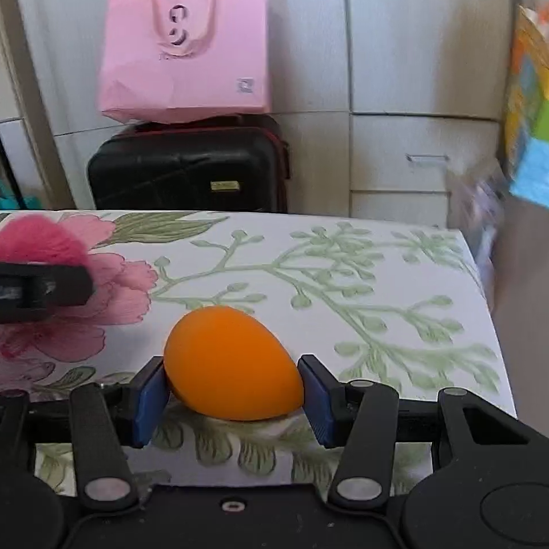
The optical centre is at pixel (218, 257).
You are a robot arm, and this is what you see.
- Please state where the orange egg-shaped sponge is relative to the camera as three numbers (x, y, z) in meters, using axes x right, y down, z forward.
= -0.002, 0.030, 0.132
